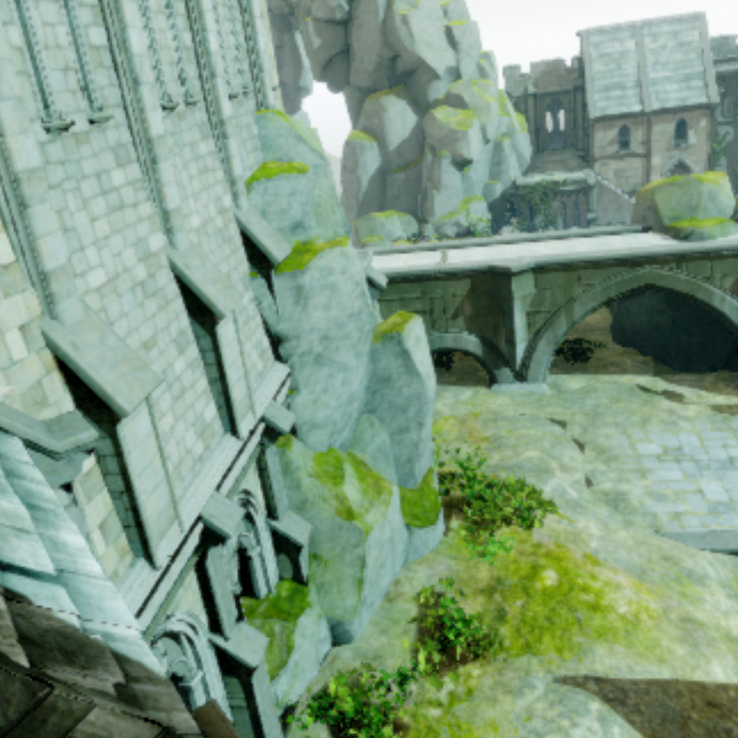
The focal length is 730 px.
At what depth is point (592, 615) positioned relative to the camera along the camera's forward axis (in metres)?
15.7

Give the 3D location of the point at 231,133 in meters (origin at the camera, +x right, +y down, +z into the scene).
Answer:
(-2.67, -4.58, 14.05)

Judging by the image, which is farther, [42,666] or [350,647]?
[350,647]

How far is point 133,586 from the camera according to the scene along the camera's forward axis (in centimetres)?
900

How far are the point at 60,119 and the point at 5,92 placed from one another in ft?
4.26

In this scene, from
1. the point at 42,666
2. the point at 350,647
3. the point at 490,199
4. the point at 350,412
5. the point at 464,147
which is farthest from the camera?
the point at 490,199

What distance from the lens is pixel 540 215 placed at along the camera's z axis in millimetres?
54568

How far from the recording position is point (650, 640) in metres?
15.3

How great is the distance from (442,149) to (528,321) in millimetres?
29641

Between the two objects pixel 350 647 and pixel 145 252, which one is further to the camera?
pixel 350 647

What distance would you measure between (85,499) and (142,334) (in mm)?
2654

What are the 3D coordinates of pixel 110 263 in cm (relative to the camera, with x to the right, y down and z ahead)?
(-347, -142, 971)

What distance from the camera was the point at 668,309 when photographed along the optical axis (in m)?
27.3

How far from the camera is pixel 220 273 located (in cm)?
1215

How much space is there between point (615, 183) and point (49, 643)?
5761 centimetres

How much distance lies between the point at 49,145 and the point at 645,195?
2503 centimetres

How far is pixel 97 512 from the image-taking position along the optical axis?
8.76 metres

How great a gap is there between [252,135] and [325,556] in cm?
917

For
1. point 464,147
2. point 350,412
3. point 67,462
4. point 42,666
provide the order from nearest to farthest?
point 42,666 < point 67,462 < point 350,412 < point 464,147

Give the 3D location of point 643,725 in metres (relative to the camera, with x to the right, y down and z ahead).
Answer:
(4.94, 6.43, 13.43)

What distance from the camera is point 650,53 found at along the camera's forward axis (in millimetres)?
53584

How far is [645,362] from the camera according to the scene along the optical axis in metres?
28.7

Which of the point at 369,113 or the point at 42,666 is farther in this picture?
the point at 369,113
